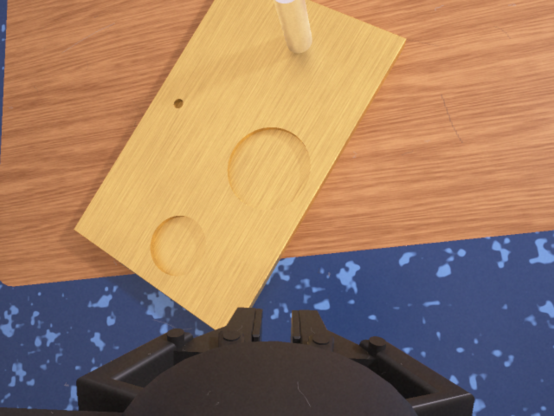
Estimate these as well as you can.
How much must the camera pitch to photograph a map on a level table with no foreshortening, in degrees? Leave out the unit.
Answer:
15
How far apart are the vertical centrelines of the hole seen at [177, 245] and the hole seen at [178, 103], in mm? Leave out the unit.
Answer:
88
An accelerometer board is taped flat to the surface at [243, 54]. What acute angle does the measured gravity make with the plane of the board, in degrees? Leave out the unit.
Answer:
90
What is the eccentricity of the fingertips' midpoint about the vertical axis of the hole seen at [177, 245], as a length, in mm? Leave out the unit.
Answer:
82
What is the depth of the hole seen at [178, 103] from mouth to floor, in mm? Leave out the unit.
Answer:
4
